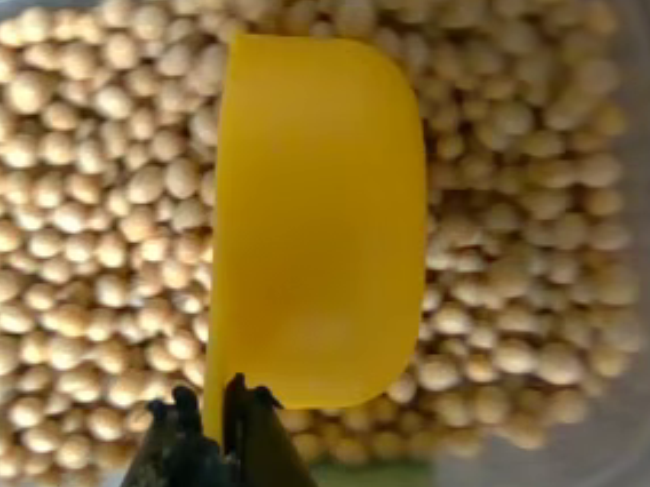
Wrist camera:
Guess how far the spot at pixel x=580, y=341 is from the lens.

around 13.8 centimetres

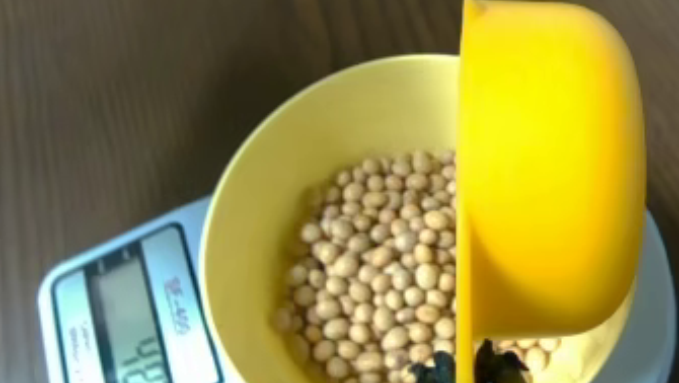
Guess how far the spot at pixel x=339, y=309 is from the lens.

around 20.7 centimetres

